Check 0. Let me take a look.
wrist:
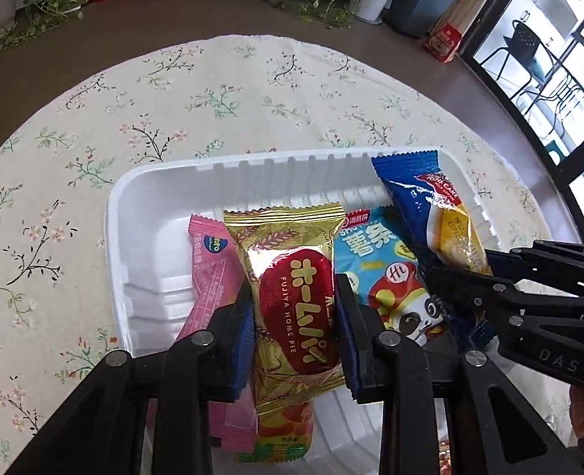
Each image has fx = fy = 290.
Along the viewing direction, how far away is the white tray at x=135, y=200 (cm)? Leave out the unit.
13.9

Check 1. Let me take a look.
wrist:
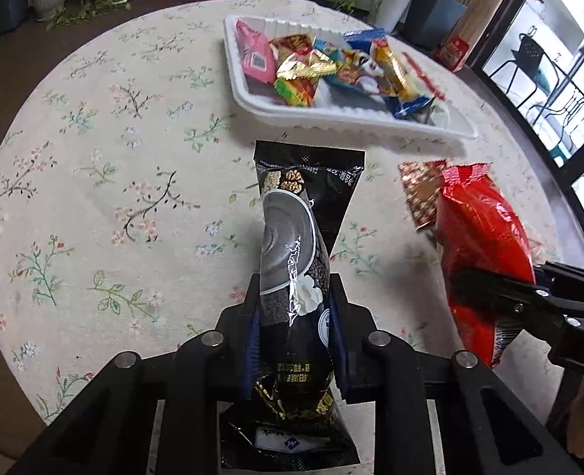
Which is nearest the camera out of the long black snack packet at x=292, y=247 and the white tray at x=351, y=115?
long black snack packet

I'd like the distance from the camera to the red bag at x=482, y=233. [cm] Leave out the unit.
11.7

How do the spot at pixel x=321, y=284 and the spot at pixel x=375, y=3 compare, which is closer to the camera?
spot at pixel x=321, y=284

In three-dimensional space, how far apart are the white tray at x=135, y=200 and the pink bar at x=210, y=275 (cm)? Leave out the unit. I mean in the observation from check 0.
5.9

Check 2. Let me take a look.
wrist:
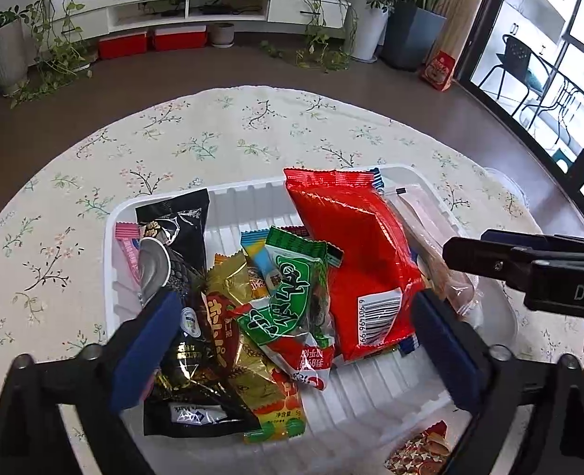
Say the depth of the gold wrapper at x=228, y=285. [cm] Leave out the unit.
16.0

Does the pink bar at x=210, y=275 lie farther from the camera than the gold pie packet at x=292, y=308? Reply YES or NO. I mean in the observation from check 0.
YES

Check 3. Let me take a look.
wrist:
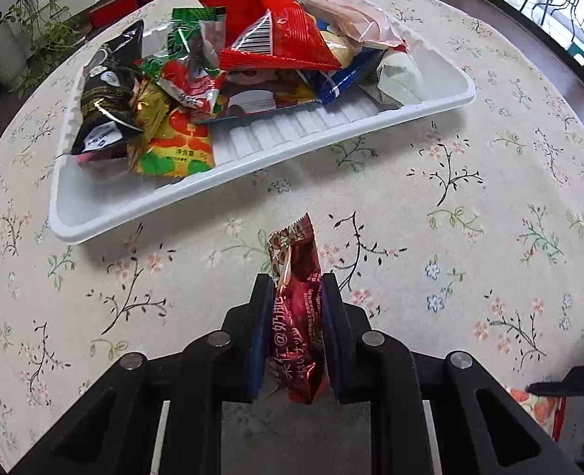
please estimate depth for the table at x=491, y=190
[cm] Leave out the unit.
13.2

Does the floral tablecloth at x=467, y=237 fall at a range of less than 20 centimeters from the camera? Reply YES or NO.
YES

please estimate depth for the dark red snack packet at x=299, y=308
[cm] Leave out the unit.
9.8

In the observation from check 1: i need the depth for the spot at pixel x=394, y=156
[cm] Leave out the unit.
24.9

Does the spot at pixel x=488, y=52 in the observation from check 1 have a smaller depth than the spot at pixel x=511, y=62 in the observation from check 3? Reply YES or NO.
NO

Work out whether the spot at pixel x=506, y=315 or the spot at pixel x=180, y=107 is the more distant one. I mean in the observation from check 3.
spot at pixel x=180, y=107

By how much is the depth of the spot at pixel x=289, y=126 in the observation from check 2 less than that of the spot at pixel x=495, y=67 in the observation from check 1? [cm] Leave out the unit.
158.8

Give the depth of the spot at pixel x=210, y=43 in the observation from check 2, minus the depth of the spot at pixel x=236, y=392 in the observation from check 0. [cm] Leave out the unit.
148.0

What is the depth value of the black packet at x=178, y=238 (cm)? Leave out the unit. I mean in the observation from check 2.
15.4

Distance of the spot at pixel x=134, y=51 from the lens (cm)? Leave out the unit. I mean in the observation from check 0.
88.0

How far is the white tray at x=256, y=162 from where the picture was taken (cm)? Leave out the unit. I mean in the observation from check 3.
12.0

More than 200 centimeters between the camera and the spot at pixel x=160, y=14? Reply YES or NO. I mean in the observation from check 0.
NO

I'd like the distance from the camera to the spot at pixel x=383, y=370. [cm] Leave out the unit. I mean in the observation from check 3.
6.4

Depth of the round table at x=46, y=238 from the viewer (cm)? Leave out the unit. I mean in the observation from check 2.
18.1

